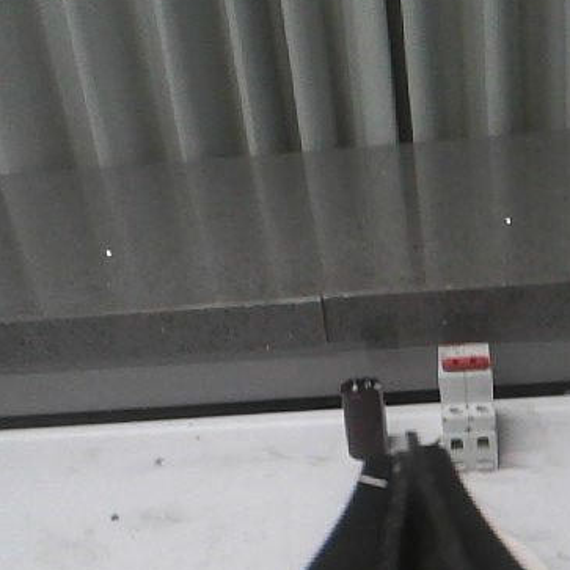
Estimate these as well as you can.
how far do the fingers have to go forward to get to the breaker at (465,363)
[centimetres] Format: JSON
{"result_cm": 36.7}
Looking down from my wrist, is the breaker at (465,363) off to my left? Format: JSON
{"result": false}
